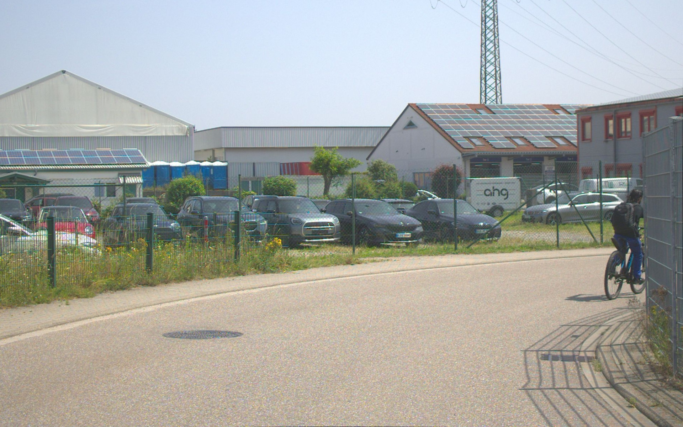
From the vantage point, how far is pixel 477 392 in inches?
376

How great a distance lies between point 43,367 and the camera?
10.8 metres

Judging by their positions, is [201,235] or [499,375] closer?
[499,375]

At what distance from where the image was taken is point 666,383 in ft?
32.4

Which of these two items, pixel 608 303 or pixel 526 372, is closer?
pixel 526 372

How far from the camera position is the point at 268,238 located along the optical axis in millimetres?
21576

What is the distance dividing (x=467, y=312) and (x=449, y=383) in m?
5.86

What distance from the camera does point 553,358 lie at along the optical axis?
38.4 ft

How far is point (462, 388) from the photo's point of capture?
990 centimetres

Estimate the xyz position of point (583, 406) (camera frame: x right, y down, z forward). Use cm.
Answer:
(181, 144, 901)

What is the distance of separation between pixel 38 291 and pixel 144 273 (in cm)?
266

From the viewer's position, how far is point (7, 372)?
33.8 ft

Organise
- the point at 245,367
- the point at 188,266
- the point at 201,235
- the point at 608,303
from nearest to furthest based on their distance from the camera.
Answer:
the point at 245,367
the point at 608,303
the point at 188,266
the point at 201,235

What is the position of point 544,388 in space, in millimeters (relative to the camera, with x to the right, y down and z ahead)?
(1651, 1434, 9798)

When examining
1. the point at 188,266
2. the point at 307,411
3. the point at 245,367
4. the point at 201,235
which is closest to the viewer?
the point at 307,411

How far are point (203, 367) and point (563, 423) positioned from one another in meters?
3.70

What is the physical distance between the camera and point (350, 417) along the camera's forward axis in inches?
330

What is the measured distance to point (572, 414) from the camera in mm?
8661

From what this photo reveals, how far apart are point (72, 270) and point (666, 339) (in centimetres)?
992

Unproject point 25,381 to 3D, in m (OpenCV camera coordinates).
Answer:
(-2.55, 1.39, 9.91)

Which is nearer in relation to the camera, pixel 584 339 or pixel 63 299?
pixel 584 339

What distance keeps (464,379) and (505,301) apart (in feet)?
24.2

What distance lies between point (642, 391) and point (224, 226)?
43.2 ft
